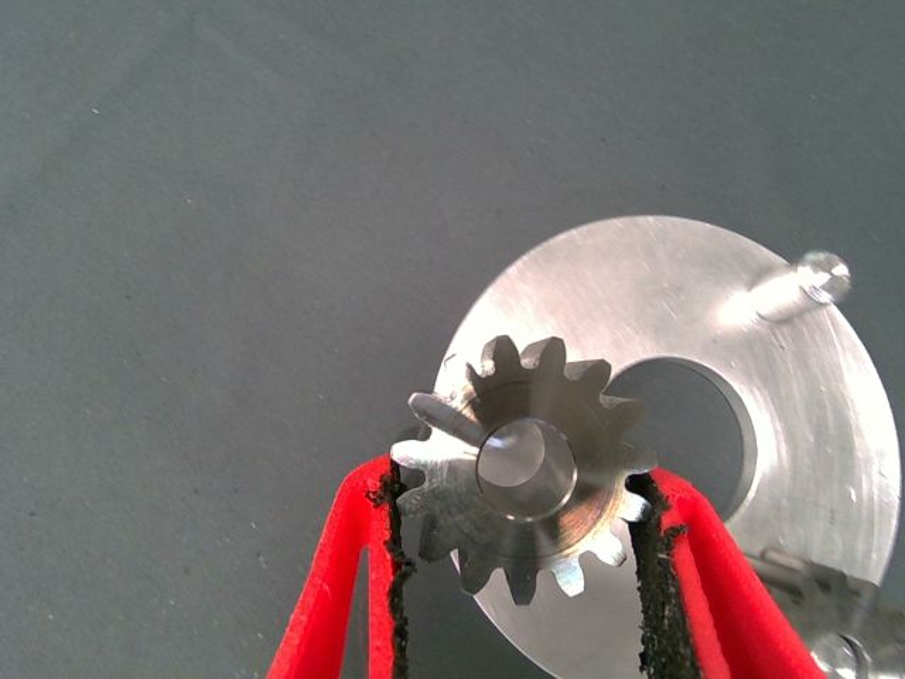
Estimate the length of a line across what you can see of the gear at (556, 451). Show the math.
Physical size: about 4.0 cm
Edge pixels: (420, 546), (631, 400)
Size in pixels = sqrt((631 - 420)^2 + (546 - 400)^2) = 257 px
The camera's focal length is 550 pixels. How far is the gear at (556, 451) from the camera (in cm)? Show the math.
Depth = focal length * physical size / size in pixels = 550 * 4.0 / 257 = 8.6 cm
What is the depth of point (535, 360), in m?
0.088
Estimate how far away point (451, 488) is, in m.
0.084
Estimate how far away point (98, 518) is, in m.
0.137
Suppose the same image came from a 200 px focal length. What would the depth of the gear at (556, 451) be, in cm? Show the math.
Depth = focal length * physical size / size in pixels = 200 * 4.0 / 257 = 3.1 cm
